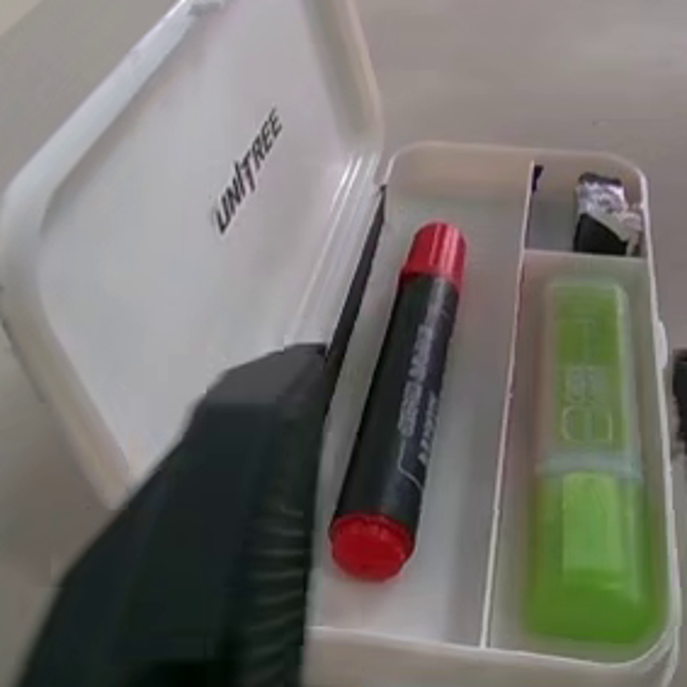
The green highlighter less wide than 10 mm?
no
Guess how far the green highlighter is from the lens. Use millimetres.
approximately 191 mm
